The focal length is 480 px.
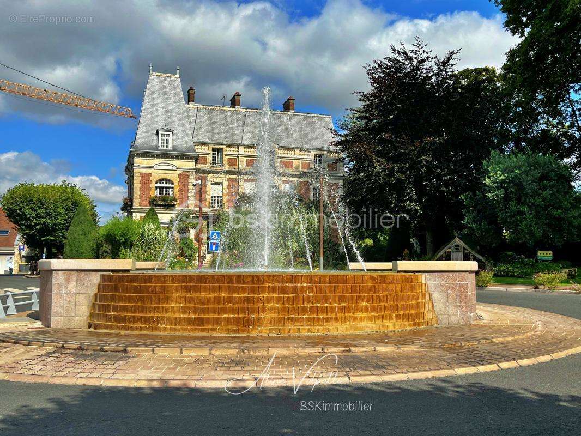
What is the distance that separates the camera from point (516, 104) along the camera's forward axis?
3183cm

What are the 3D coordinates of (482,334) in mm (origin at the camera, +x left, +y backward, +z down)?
(-4087, -10117, 2487)

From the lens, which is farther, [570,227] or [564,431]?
[570,227]

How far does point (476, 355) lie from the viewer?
8.27 meters

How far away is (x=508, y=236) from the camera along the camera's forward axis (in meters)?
30.7

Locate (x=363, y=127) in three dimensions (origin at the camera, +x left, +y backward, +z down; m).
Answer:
(-5.58, -36.47, -6.92)

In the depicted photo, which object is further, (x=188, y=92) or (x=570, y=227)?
(x=188, y=92)

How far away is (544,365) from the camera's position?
789 centimetres

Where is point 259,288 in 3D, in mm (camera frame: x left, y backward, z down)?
(659, -10180, 1499)

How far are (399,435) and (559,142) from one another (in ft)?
119

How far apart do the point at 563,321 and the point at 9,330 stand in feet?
44.5

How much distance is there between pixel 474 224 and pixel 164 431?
28654 millimetres

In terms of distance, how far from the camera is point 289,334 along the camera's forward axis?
9.74m

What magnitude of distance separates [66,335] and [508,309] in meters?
12.6

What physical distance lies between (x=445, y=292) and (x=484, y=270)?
20.6m

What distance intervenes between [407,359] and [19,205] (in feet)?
162

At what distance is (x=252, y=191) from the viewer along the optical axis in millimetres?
51719

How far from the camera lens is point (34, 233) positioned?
160 ft

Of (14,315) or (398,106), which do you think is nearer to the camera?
(14,315)

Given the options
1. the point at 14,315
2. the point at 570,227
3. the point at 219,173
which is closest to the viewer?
the point at 14,315

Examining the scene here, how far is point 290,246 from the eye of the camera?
114 feet

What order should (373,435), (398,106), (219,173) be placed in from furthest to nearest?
(219,173), (398,106), (373,435)

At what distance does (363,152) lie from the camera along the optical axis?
108 ft
